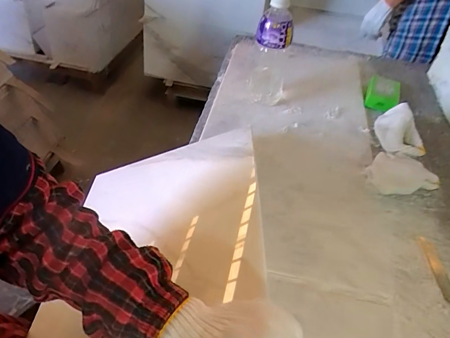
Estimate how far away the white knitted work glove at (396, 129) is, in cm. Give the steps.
Edges: (401, 102), (420, 156)
Physical size ≈ 10.2 cm
Size in pixels = √((420 - 401)² + (156 - 102)²) = 57 px
Focal length ≈ 340 px
Depth = focal length × physical size / size in pixels = 340 × 10.2 / 57 = 60.8 cm
